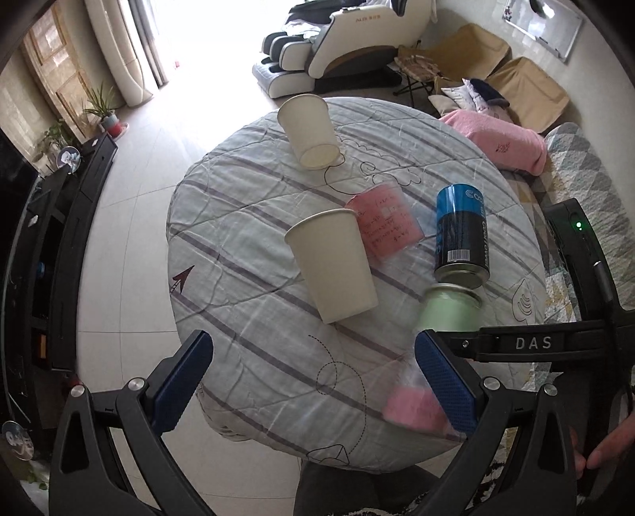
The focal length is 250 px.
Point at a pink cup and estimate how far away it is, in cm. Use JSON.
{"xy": [389, 228], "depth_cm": 21.8}
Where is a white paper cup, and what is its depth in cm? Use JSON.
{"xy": [327, 246], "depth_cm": 19.6}
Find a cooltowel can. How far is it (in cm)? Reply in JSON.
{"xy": [461, 224], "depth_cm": 21.7}
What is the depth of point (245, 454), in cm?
70.6
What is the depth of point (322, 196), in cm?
28.4
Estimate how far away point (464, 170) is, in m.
0.319
